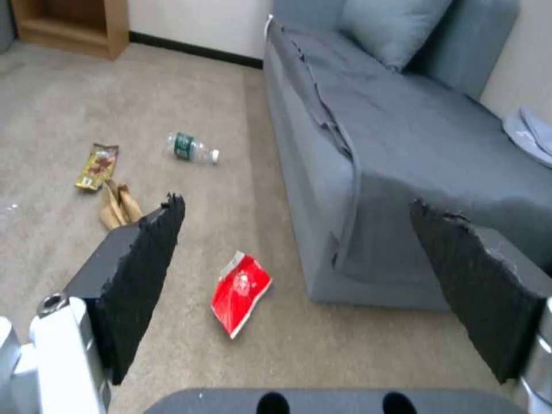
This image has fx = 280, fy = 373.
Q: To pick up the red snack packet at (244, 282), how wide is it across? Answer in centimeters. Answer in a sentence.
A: The red snack packet at (244, 282) measures 9.3 cm across.
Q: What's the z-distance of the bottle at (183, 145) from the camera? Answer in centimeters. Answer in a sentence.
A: The depth of the bottle at (183, 145) is 93.8 cm.
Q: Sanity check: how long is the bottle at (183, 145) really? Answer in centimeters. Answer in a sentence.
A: The longest visible dimension of the bottle at (183, 145) is 17.8 cm.
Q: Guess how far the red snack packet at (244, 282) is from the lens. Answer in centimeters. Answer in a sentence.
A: The distance from the camera to the red snack packet at (244, 282) is 62.7 cm.
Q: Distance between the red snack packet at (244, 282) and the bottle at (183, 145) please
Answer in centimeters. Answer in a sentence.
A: The red snack packet at (244, 282) and the bottle at (183, 145) sit about 48.6 cm from each other.
